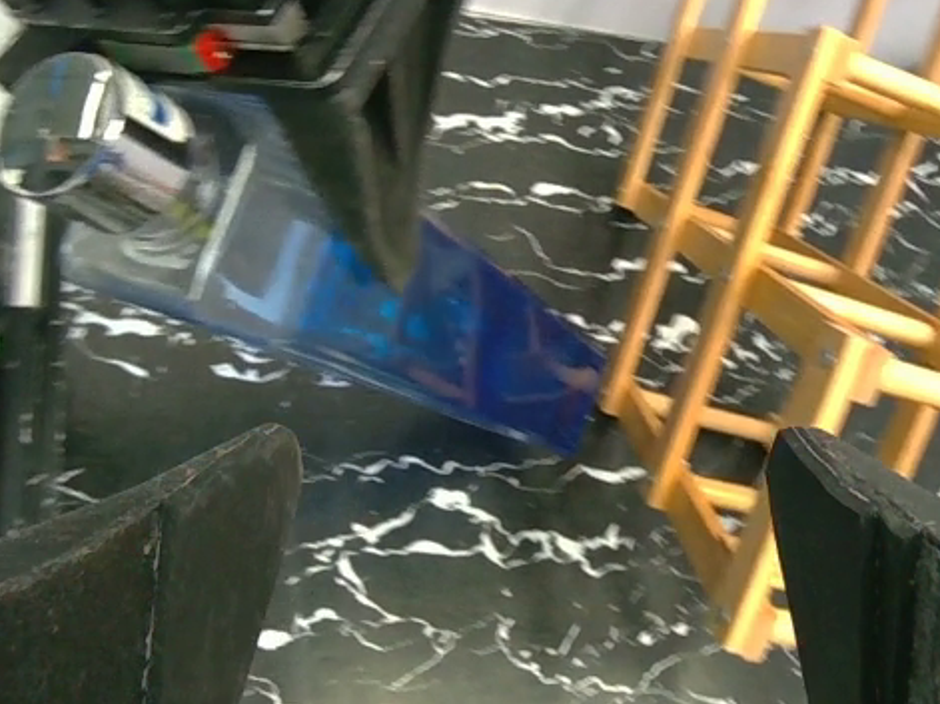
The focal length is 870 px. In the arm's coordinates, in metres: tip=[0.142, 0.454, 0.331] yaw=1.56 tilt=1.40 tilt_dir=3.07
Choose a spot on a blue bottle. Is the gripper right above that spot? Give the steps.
Blue bottle: at (164, 164)
Spot straight below the gripper: (328, 693)
Error right in the image ≈ -0.076 m
Error up in the image ≈ 0.070 m
Image right, in the arm's axes = (cos(yaw), sin(yaw)) = (cos(1.56), sin(1.56)) = (0.011, 1.000)
Image up, in the arm's axes = (-sin(yaw), cos(yaw)) = (-1.000, 0.011)
Move = error right × image right + error up × image up = -0.076 × (0.011, 1.000) + 0.070 × (-1.000, 0.011) = (-0.071, -0.075) m
New position = tip + move = (0.142, 0.454) + (-0.071, -0.075) = (0.071, 0.379) m
Length of the move = √((-0.071)² + (-0.075)²) = 0.103 m
Lined up (within 0.02 m)? 0.103 ≥ 0.02, so no
